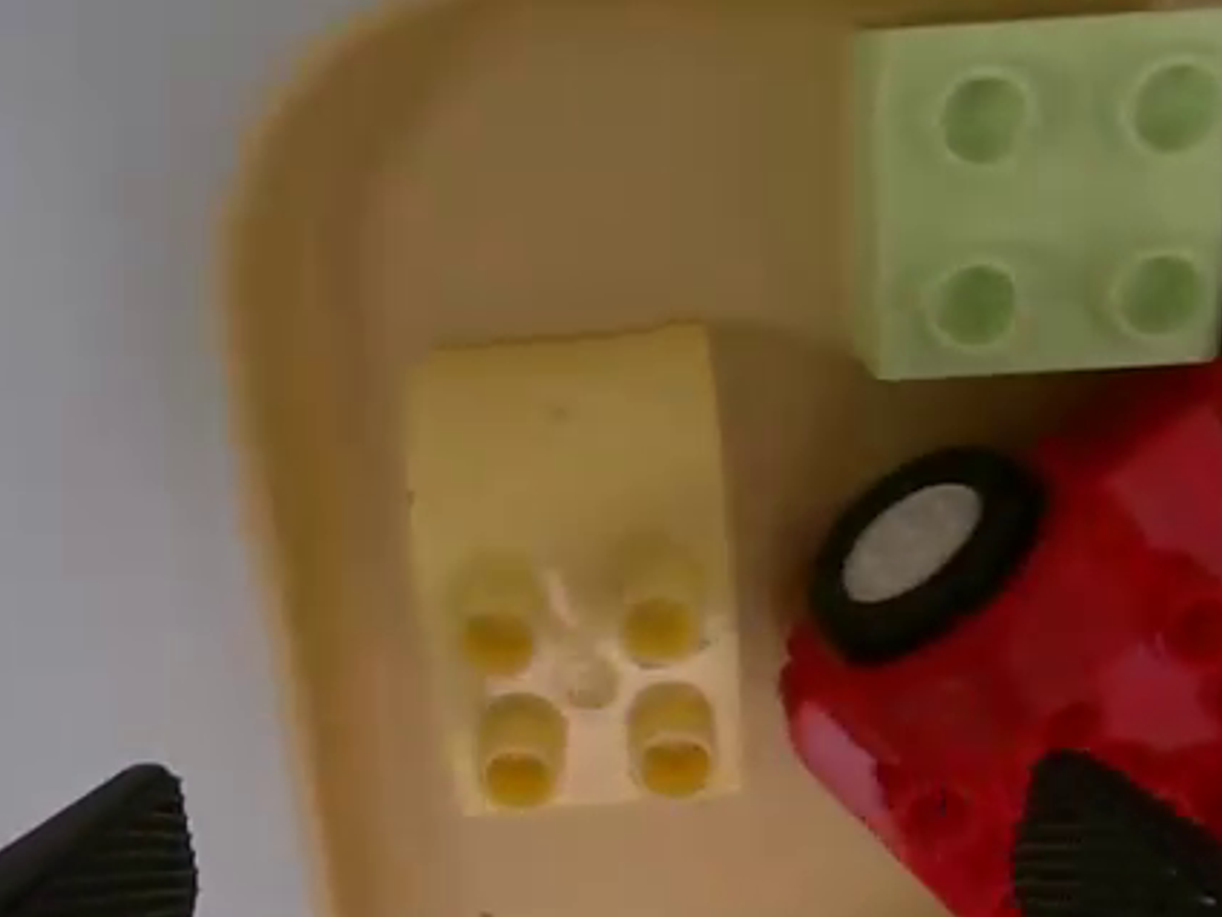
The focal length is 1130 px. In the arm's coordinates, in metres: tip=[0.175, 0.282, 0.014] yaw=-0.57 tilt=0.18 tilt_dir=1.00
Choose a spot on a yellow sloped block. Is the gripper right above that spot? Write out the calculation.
Yellow sloped block: pixel (579, 570)
Going straight down, the gripper lands at: (607, 702)
Gap right in the image ≈ -0.003 m
Gap up in the image ≈ 0.014 m
Image right, in the arm's axes = (cos(yaw), sin(yaw)) = (cos(-0.57), sin(-0.57)) = (0.842, -0.540)
Image up, in the arm's axes = (-sin(yaw), cos(yaw)) = (0.540, 0.842)
Move = gap right × image right + gap up × image up = -0.003 × (0.842, -0.540) + 0.014 × (0.540, 0.842) = (0.005, 0.013) m
Goal = tip + move = (0.175, 0.282) + (0.005, 0.013) = (0.180, 0.295) m
Distance to move = √(0.005² + 0.013²) = 0.014 m
Lined up (within 0.02 m)? 0.014 < 0.02, so yes
